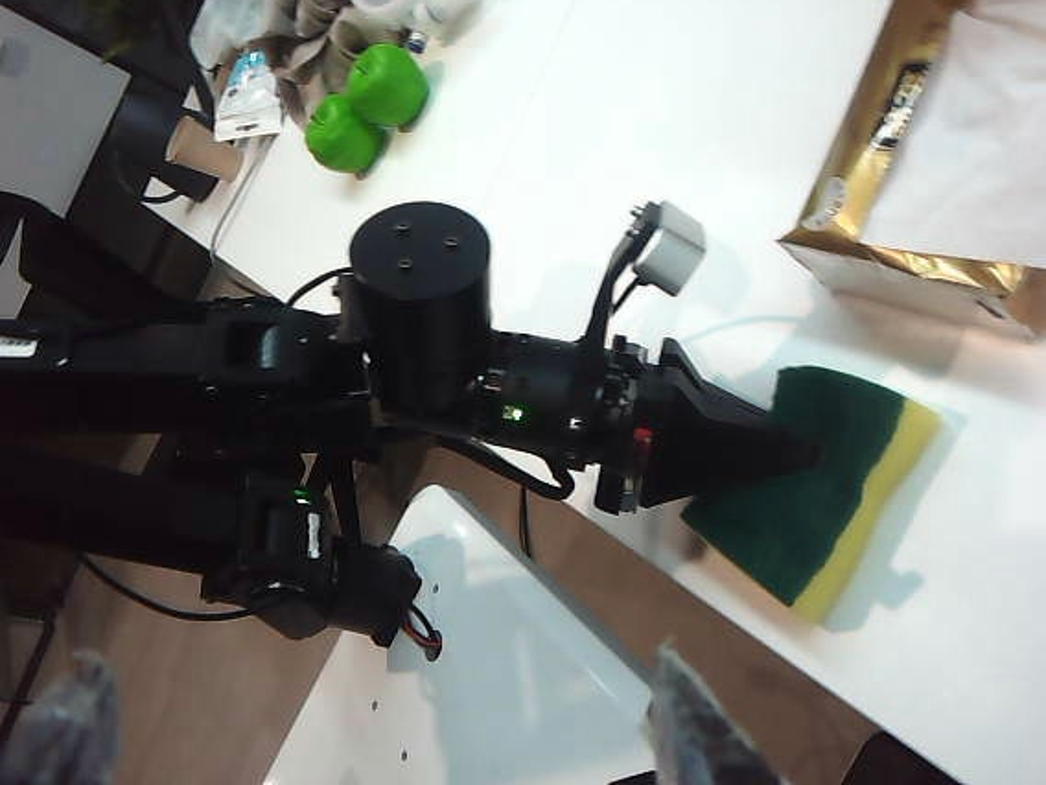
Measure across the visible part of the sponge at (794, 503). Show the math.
True span ≈ 9.7 cm
Edge pixels: (748, 573), (874, 384)
Span in pixels = sqrt((874 - 748)^2 + (573 - 384)^2) = 227 px
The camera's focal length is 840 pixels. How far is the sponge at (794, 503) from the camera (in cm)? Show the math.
Depth = focal length * true span / span in pixels = 840 * 9.7 / 227 = 35.9 cm
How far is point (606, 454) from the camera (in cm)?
37.2
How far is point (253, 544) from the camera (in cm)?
51.6
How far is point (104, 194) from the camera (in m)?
3.456
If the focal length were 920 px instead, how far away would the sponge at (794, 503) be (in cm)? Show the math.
Depth = focal length * true span / span in pixels = 920 * 9.7 / 227 = 39.3 cm
